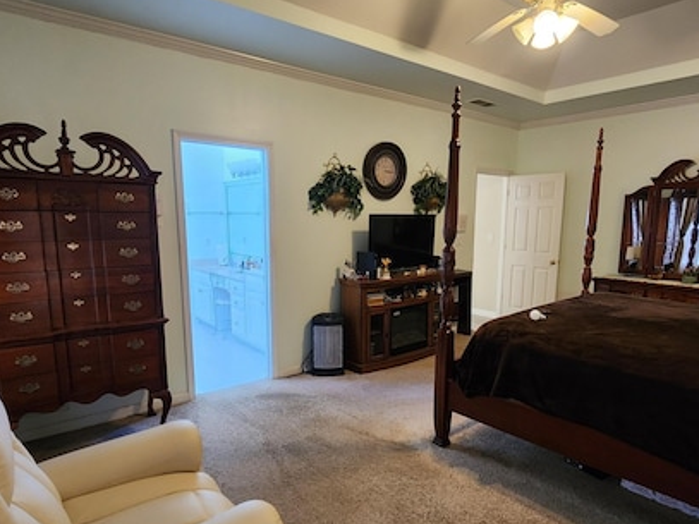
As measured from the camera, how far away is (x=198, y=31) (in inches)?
124

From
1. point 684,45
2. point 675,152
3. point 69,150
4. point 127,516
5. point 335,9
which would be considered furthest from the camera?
point 675,152

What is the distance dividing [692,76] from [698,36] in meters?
0.31

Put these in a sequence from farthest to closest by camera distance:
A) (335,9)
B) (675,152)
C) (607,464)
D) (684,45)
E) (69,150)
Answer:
(675,152)
(684,45)
(335,9)
(69,150)
(607,464)

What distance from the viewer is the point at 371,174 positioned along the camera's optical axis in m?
4.55

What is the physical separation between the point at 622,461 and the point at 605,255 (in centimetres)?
372

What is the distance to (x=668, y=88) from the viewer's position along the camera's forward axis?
436 centimetres

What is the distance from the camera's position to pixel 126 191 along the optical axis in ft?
9.11

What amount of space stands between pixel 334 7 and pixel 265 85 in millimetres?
873

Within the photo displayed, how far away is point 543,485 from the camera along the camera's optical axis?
2.38 m

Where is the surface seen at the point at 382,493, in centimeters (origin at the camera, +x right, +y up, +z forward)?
(17, -121, 231)

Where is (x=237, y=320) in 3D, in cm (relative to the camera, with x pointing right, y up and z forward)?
(-132, -72, 548)

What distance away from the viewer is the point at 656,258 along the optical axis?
477cm

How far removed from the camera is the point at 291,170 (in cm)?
399

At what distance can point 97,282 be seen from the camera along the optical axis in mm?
2722

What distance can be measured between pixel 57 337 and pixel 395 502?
81.2 inches

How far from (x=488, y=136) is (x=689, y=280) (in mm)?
2653

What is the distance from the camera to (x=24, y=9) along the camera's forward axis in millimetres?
2764

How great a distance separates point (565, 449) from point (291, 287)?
8.35ft

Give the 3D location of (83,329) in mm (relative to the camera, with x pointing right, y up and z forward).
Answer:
(-1535, -399, 2661)

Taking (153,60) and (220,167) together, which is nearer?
(153,60)

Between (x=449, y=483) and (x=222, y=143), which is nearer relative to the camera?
(x=449, y=483)

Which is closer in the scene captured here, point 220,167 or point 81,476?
point 81,476
